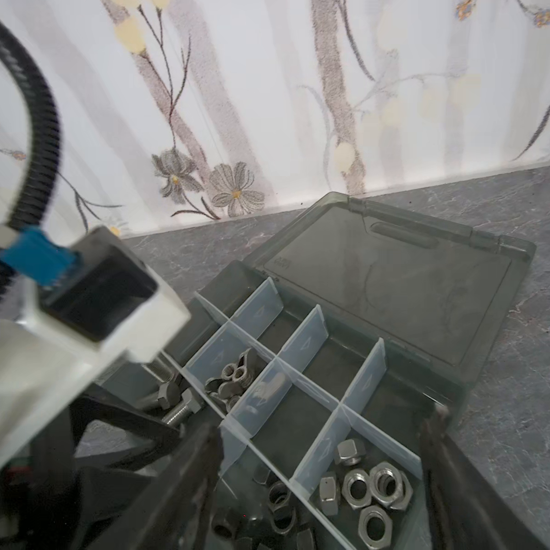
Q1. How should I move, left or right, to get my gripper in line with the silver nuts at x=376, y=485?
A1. right

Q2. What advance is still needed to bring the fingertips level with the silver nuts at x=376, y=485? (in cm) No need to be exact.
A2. 8

